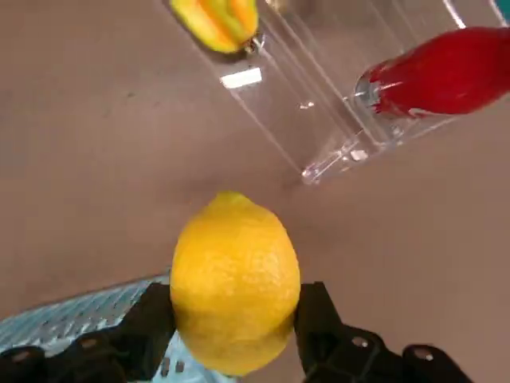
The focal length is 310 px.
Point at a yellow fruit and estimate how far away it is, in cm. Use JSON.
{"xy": [234, 277], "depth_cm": 11.0}
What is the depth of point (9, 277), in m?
0.38
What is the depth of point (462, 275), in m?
0.43
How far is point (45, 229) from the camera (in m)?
0.37
